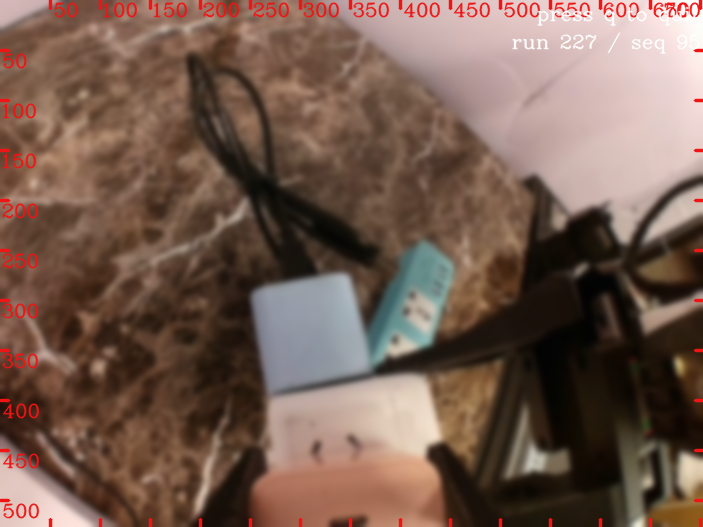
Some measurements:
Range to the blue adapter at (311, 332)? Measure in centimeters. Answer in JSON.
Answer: {"result_cm": 13.6}
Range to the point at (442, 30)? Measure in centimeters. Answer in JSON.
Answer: {"result_cm": 55.6}
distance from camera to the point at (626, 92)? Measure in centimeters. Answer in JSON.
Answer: {"result_cm": 47.7}
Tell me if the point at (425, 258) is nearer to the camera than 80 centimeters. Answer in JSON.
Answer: {"result": true}
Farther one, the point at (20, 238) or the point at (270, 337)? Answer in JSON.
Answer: {"result": "point at (20, 238)"}
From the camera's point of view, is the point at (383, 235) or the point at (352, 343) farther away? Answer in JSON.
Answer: {"result": "point at (383, 235)"}
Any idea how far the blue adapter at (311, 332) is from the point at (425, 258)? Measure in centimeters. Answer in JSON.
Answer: {"result_cm": 24.9}
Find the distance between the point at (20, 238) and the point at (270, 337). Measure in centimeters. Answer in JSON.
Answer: {"result_cm": 23.5}
